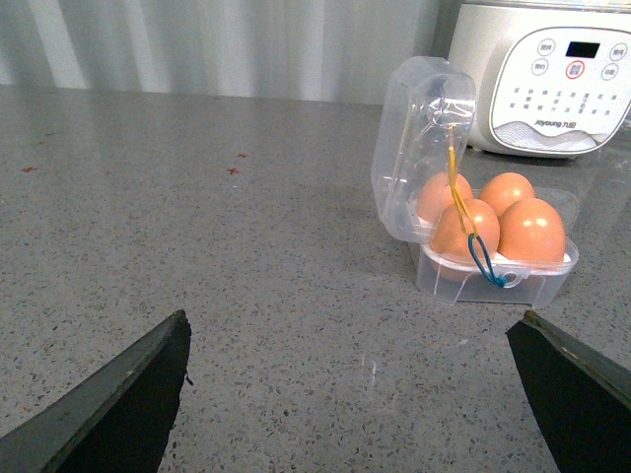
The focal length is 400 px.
I'd like to know the distance between the surface at (104, 316) and the surface at (550, 132). (in cm) Number only. 48.6
Is it the case that the surface at (84, 111) is closer to the camera than the surface at (104, 316)? No.
What's the camera's distance to the surface at (458, 115), in cm? Number only. 20.5
dist the surface at (338, 284) to the surface at (458, 115), in cm? Number only. 12.8
Estimate the distance that separates the surface at (269, 358) and the surface at (84, 111). (in cm) Number only. 56.1
How far is the surface at (269, 358) from me, looking through this camera, in cm? Number only. 21.1
Between the surface at (285, 411) and the surface at (550, 132), which is nearer the lens? surface at (285, 411)
In this picture, how far from the camera is the surface at (338, 284), in cm? Number only. 26.7
